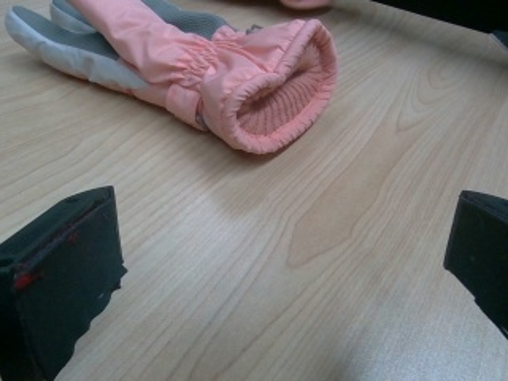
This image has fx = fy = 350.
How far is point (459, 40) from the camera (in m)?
0.337
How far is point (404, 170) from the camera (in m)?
0.189
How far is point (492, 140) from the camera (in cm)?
21.7
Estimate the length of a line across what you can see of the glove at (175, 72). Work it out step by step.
True span ≈ 19.5 cm
Opposite edges: (34, 53), (330, 93)
Span in the image = √((330 - 34)² + (93 - 53)²) = 299 px
